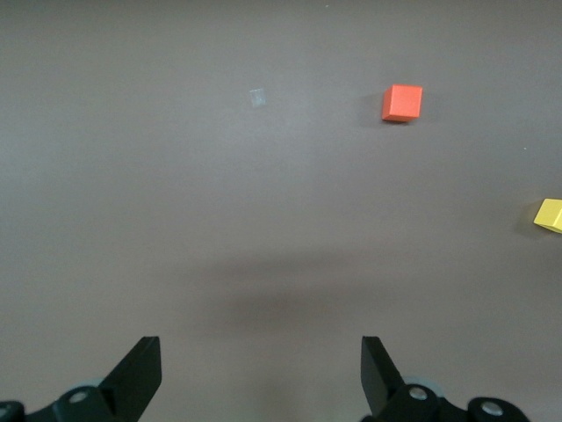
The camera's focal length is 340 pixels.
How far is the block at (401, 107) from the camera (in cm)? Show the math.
Physical span ≈ 5.8 cm
Opposite edges: (400, 121), (403, 84)
Span in pixels = sqrt((403 - 400)^2 + (121 - 84)^2) = 37 px
Distance = focal length * physical span / span in pixels = 340 * 5.8 / 37 = 53.3 cm
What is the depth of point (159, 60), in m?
0.59
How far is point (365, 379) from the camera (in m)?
0.14
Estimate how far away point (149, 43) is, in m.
0.58
